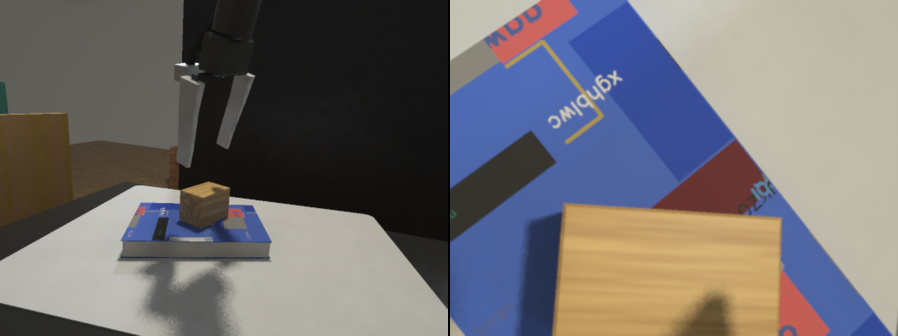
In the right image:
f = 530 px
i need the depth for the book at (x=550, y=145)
22.0 centimeters
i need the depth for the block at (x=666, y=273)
16.9 centimeters
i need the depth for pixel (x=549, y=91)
22.3 centimeters
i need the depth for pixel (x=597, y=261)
16.5 centimeters
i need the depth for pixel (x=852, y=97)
28.1 centimeters
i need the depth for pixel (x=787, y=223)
23.6 centimeters
